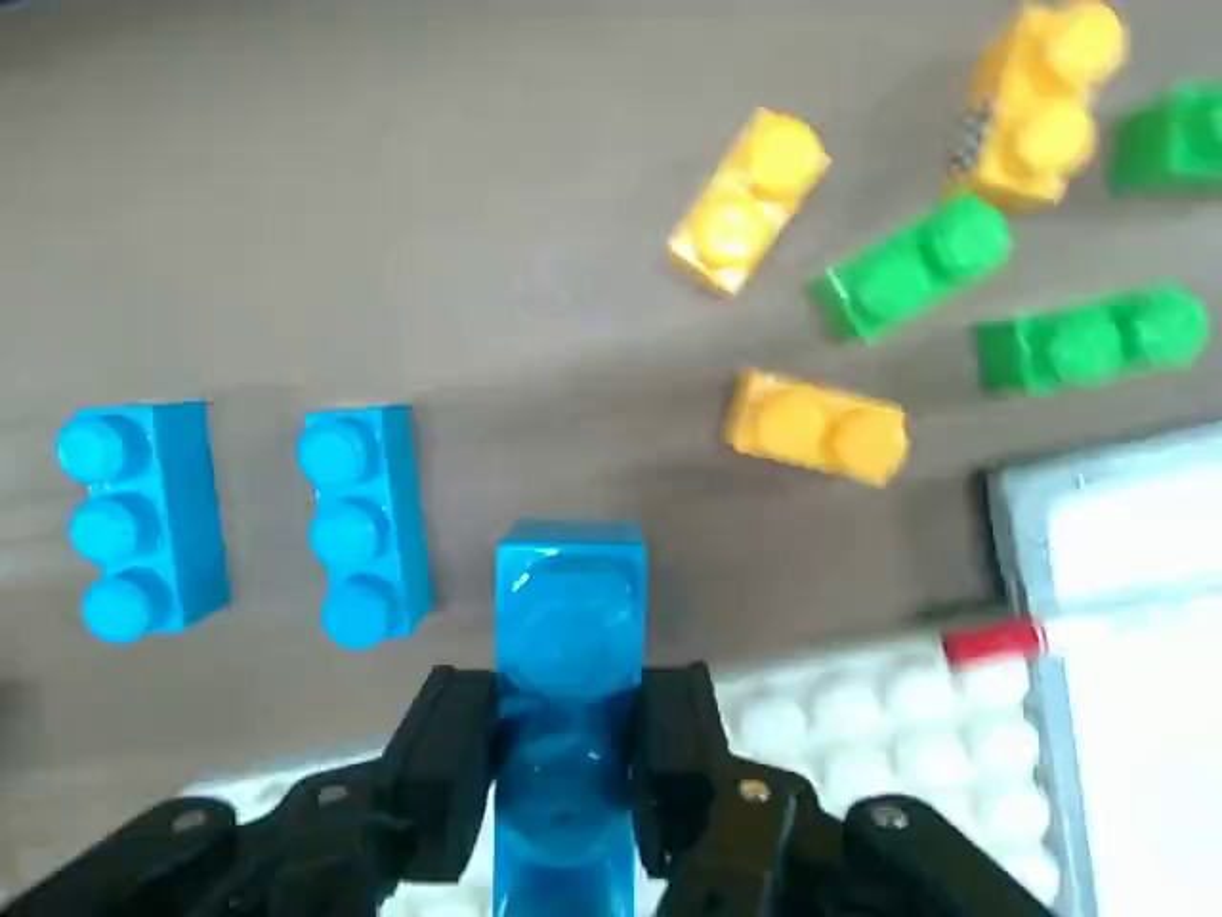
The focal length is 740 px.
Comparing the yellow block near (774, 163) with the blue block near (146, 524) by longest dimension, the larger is the blue block.
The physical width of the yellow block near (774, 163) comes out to 3.2 centimetres.
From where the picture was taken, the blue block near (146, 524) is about 29.0 centimetres away.
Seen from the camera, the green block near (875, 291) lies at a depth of 26.6 centimetres.
